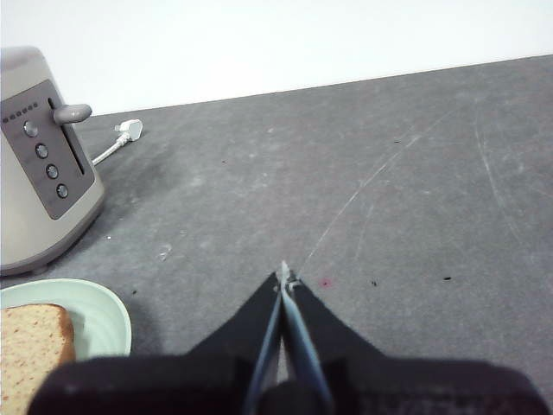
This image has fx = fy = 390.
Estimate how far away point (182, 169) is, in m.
0.524
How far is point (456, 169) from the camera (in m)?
0.417
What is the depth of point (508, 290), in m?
0.273
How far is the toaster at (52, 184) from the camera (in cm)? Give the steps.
Physical size ≈ 17.4 cm
Opposite edges: (52, 76), (52, 259)
Size in pixels = 259 − 76 = 183 px
Distance from the camera = focal length × physical size / size in pixels = 390 × 17.4 / 183 = 37.1 cm
